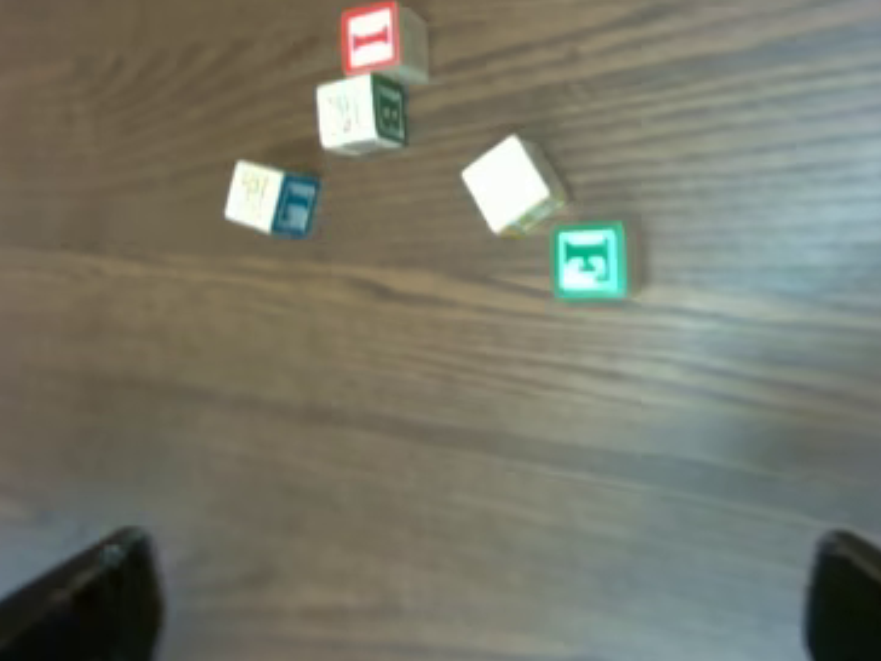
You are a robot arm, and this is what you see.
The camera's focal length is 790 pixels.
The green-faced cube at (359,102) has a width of 4.1 cm.
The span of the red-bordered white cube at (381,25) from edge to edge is 3.9 cm.
